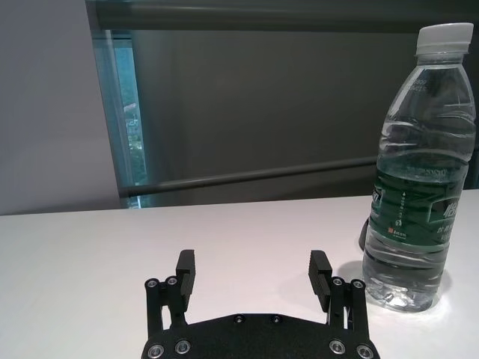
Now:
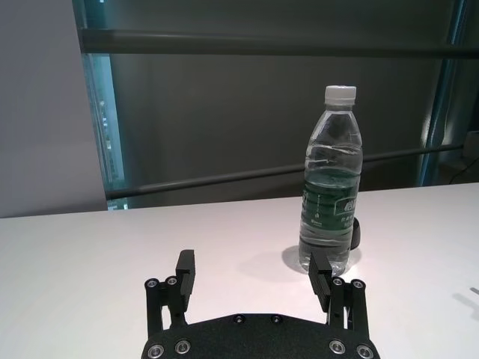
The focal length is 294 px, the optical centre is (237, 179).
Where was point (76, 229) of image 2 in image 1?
[82, 230]
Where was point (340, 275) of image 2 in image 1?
[425, 308]
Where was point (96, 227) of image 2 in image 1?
[104, 229]
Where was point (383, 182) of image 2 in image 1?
hidden
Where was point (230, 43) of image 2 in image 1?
[264, 17]
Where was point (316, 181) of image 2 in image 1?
[398, 172]
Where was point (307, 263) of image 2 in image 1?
[376, 288]
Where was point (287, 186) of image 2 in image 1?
[323, 186]
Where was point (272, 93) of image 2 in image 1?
[308, 81]
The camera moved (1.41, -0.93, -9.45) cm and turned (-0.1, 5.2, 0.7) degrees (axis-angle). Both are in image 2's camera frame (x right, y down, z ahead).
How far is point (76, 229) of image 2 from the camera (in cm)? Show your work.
Match in image 1: (82, 230)
Lens distortion: small
Corrected for the turn = (82, 230) rotated by (0.1, -5.2, -0.7) degrees = (47, 234)
Parallax in x = 47 − 76 = -29 px
Pixels from centre = 47 − 237 = -190 px
Depth = (focal length × move right − pixels from centre × move ahead) ÷ parallax = (294 × 1.41 − (-190) × (-9.45)) ÷ (-29) = (414.54 − 1795.5) ÷ (-29) = -1380.96 ÷ (-29) = 47.6 cm
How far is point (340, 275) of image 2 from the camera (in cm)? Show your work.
Match in image 1: (425, 308)
Lens distortion: small
Corrected for the turn = (425, 308) rotated by (0.1, -5.2, -0.7) degrees = (391, 299)
Parallax in x = 391 − 340 = 51 px
Pixels from centre = 391 − 237 = 154 px
Depth = (focal length × move right − pixels from centre × move ahead) ÷ parallax = (294 × 1.41 − 154 × (-9.45)) ÷ 51 = (414.54 − (-1455.3)) ÷ 51 = 1869.84 ÷ 51 = 36.7 cm
